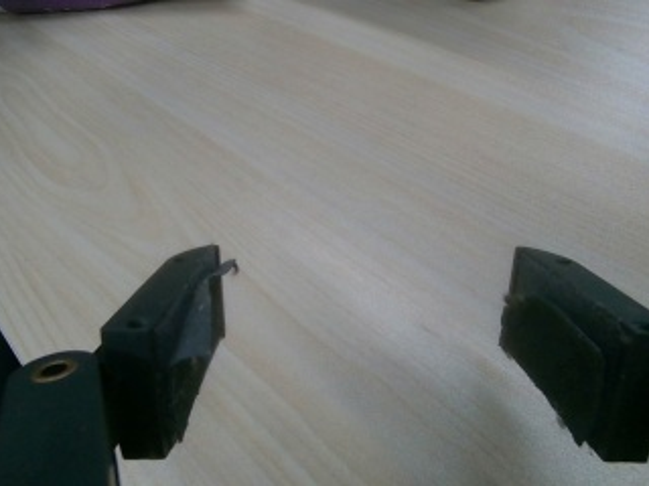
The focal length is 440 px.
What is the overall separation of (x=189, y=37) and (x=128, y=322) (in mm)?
223

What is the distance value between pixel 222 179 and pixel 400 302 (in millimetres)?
91

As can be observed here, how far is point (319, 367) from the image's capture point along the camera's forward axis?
0.134 m

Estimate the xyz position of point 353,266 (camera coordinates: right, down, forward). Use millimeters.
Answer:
(10, 8, 151)

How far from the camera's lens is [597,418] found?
70mm

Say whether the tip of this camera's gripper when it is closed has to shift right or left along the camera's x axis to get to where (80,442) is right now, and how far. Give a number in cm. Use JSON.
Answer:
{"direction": "left", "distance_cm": 3.8}

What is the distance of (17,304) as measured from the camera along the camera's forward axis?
166 millimetres

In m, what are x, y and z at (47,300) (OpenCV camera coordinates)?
(-0.104, 0.022, 0.165)

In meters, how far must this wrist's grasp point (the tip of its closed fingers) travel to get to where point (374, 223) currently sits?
0.049

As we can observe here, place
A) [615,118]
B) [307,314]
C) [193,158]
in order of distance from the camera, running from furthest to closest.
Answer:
[193,158] > [615,118] > [307,314]

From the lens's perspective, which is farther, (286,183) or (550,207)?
(286,183)

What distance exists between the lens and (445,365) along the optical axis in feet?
0.422

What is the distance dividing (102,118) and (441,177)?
0.169 m

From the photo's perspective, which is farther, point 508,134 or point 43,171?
point 43,171

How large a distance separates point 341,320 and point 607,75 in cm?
14.8

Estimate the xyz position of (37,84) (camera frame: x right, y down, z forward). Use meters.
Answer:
(-0.162, -0.090, 0.247)

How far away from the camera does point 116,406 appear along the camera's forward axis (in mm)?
68

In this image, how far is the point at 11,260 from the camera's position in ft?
0.587

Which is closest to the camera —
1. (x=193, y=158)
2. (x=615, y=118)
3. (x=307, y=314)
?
(x=307, y=314)

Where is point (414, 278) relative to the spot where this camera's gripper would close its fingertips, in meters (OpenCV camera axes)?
(0.021, 0.005, 0.032)

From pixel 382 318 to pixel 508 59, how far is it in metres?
0.132

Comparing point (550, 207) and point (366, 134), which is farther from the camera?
point (366, 134)

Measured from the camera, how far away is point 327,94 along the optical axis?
200mm

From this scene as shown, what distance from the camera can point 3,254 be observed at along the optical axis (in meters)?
0.182

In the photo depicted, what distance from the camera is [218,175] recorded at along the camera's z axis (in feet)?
0.606

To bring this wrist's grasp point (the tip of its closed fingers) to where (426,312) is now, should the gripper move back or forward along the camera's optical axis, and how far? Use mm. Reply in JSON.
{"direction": "forward", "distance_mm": 26}

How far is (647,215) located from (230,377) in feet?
0.472
